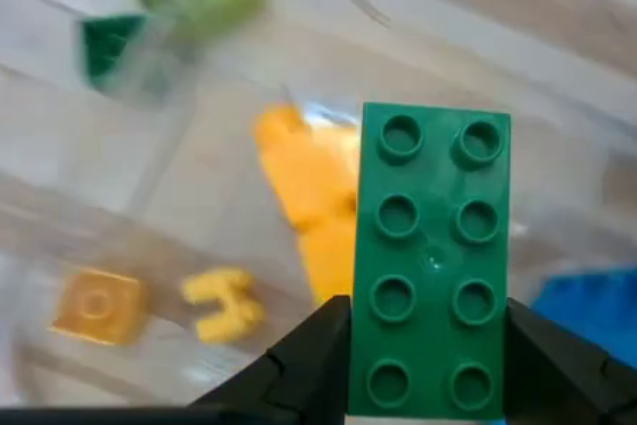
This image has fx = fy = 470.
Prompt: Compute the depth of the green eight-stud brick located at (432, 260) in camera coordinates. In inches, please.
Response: Approximately 3.8 in

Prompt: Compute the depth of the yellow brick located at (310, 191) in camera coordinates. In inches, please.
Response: Approximately 8.3 in

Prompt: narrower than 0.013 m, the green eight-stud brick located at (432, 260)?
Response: No

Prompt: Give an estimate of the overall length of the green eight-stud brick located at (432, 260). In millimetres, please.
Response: Approximately 63 mm

